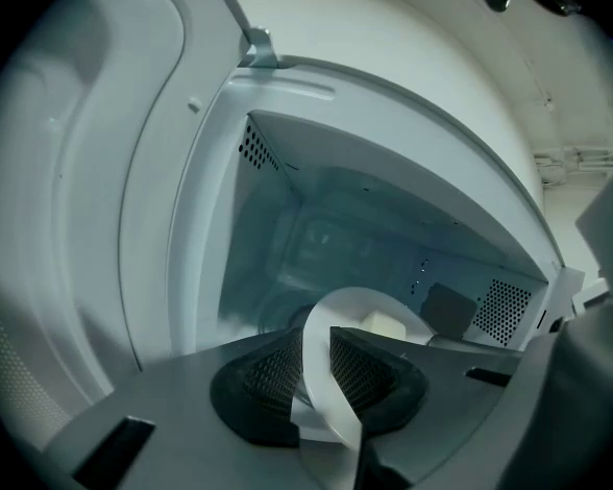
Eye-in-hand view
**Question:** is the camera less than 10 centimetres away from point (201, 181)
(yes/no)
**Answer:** yes

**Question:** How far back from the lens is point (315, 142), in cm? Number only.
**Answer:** 6.5

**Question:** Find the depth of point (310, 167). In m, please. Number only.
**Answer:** 0.105

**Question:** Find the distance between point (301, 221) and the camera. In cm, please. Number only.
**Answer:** 31.8

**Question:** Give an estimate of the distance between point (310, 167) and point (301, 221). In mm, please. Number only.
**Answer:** 213

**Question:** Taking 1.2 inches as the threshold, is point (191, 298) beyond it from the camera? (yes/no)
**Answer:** yes

